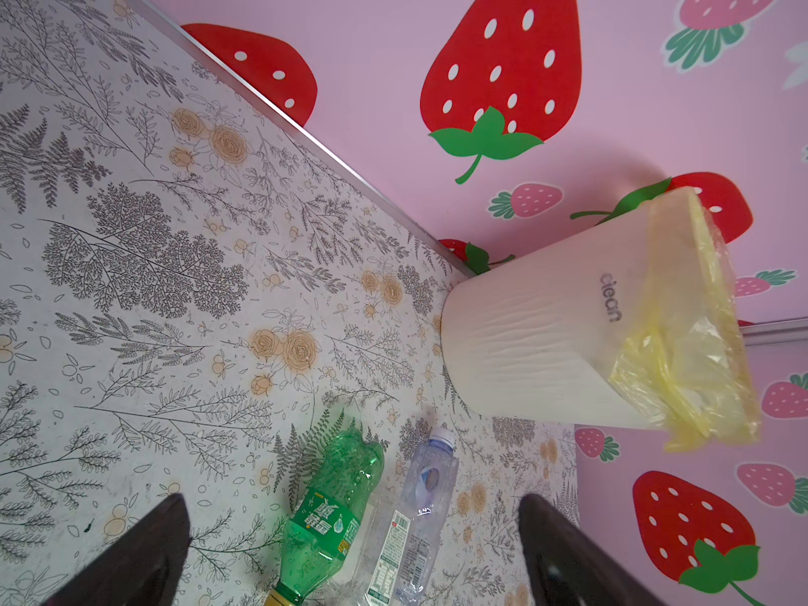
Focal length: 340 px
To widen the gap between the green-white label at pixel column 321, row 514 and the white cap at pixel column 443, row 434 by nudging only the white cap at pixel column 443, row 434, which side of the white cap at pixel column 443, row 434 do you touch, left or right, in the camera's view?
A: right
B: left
B
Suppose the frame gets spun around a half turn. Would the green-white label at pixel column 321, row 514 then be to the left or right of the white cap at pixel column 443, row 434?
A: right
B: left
A
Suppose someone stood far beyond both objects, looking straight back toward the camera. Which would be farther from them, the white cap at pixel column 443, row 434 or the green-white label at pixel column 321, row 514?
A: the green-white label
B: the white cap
A
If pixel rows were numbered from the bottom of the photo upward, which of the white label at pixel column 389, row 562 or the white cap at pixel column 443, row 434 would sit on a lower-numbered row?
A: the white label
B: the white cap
A
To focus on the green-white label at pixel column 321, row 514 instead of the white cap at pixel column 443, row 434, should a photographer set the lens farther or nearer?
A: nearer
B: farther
A
